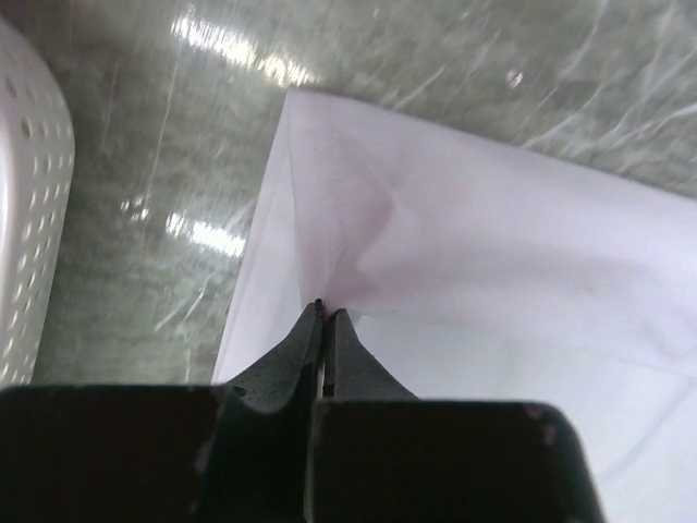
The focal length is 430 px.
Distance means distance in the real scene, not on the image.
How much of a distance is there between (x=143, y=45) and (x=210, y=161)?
0.172ft

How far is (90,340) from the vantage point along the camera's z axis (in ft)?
0.70

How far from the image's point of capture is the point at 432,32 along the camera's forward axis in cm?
18.2

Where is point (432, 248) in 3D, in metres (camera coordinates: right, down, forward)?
(0.041, -0.007, 0.202)

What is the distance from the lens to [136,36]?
0.17 meters

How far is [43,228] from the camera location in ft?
0.51

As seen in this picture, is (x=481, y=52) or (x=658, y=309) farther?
(x=658, y=309)

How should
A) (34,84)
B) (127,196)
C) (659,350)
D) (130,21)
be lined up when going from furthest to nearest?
1. (659,350)
2. (127,196)
3. (130,21)
4. (34,84)

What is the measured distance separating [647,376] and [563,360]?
58mm

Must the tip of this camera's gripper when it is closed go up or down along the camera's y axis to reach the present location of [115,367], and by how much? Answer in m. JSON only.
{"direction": "down", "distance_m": 0.036}

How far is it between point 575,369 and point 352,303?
0.470 ft

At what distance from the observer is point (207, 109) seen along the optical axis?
0.603 ft

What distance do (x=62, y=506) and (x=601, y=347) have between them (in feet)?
0.88

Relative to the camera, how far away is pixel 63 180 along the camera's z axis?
0.17 meters

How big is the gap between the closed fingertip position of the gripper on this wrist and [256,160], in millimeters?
86

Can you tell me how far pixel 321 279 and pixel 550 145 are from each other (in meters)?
0.13

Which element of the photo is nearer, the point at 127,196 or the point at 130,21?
the point at 130,21

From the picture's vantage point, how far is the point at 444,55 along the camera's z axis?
0.19 metres

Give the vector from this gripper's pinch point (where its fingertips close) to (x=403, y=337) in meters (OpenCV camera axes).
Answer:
(0.036, 0.021, 0.079)

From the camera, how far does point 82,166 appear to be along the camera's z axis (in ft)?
0.61

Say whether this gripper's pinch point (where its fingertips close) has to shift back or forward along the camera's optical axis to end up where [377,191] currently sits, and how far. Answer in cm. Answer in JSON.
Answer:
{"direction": "forward", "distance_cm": 4.3}

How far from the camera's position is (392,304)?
0.683 feet

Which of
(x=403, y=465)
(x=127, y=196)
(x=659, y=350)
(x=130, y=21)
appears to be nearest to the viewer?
(x=403, y=465)

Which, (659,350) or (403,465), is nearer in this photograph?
(403,465)

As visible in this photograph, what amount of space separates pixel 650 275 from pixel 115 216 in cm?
27.1

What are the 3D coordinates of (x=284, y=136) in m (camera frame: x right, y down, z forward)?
(-0.028, -0.057, 0.190)

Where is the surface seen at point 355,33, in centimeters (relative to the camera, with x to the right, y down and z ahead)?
(0.4, -9.8, 17.9)
